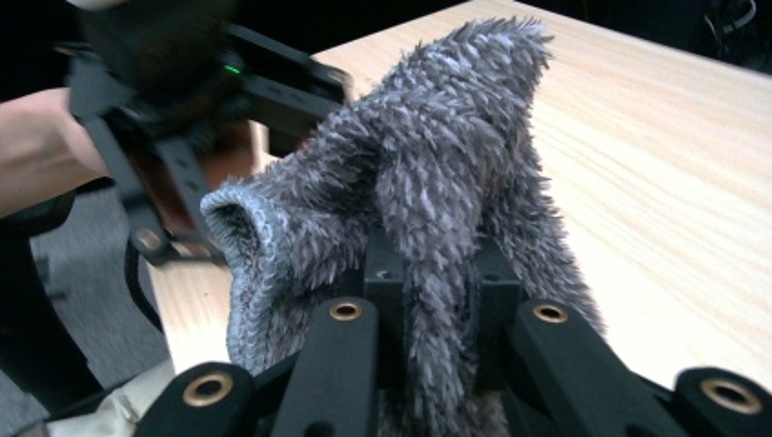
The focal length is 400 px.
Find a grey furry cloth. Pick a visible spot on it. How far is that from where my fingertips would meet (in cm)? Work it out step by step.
Where the fingertips would meet: at (416, 241), depth ≈ 11.2 cm
Grey furry cloth: at (416, 162), depth ≈ 8.1 cm
Ahead = object depth - fingertip depth = 8.1 - 11.2 = -3.1 cm
Right of the fingertips ≈ -0.3 cm
Down from the fingertips ≈ -1.8 cm
Straight-line distance = √(ahead² + right² + down²) = √((-3.1)² + (-0.3)² + (-1.8)²) = 3.6 cm
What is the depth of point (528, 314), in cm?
6.9
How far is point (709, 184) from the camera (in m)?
0.31
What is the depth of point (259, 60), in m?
0.18
